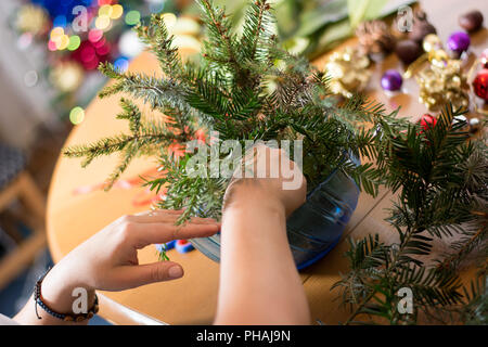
**Question:** the depth at the glittery ornament at column 442, row 82?
Options: 41 centimeters | 20 centimeters | 84 centimeters | 170 centimeters
**Answer:** 84 centimeters

**Question:** How do the beaded bracelet and the pine cone at column 375, row 37 compare, which is closer to the camera?
Options: the pine cone | the beaded bracelet
**Answer:** the beaded bracelet

**Question:** Range to the point at column 123, row 235?
Options: 37 centimeters | 66 centimeters
**Answer:** 66 centimeters

**Question:** what is distance of the point at column 255, row 291 to the camera
Options: 29 centimeters | 56 centimeters | 15 centimeters | 8 centimeters
**Answer:** 56 centimeters

**Question:** Find the distance between the point at column 394, row 144 and the camera.
Options: 132 centimeters | 65 centimeters | 93 centimeters
**Answer:** 65 centimeters

